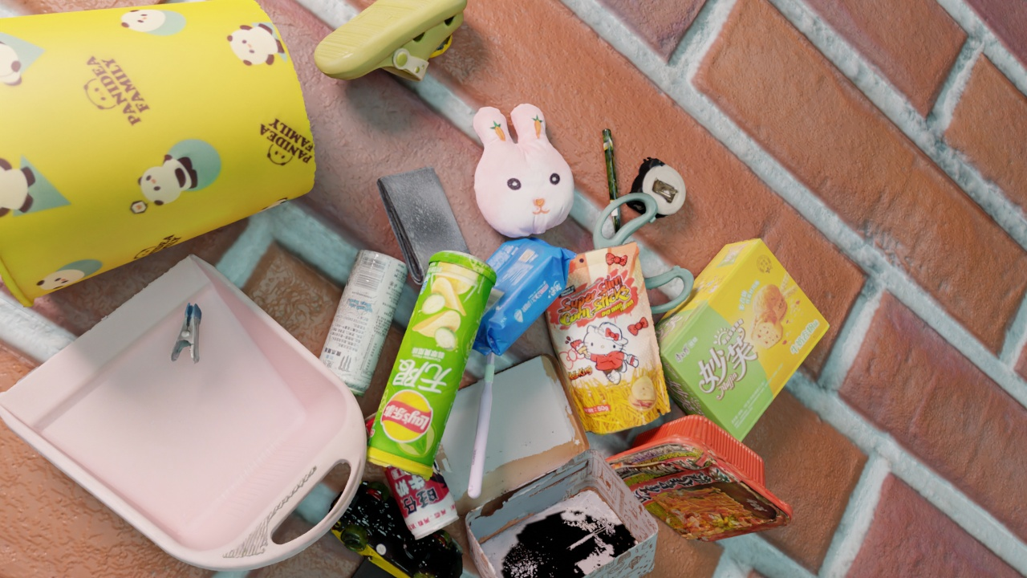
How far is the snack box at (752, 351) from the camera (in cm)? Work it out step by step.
Edges: (788, 273), (679, 406)
Physical span parallel to the image plane ≈ 21.6 cm
Span in pixels = √((788 - 679)² + (406 - 273)²) = 172 px
Focal length ≈ 740 px
Distance = focal length × physical span / span in pixels = 740 × 21.6 / 172 = 92.9 cm
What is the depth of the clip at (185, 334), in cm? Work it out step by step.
Edges: (198, 305), (194, 363)
Physical span parallel to the image plane ≈ 5.3 cm
Span in pixels = √((198 - 194)² + (363 - 305)²) = 58 px
Distance = focal length × physical span / span in pixels = 740 × 5.3 / 58 = 67.6 cm
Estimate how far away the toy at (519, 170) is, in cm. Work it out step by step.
Edges: (524, 103), (524, 237)
Physical span parallel to the image plane ≈ 15.4 cm
Span in pixels = 237 - 103 = 134 px
Distance = focal length × physical span / span in pixels = 740 × 15.4 / 134 = 85.0 cm
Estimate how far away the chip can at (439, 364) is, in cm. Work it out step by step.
Edges: (467, 253), (396, 467)
Physical span parallel to the image plane ≈ 22.2 cm
Span in pixels = √((467 - 396)² + (467 - 253)²) = 225 px
Distance = focal length × physical span / span in pixels = 740 × 22.2 / 225 = 73.0 cm
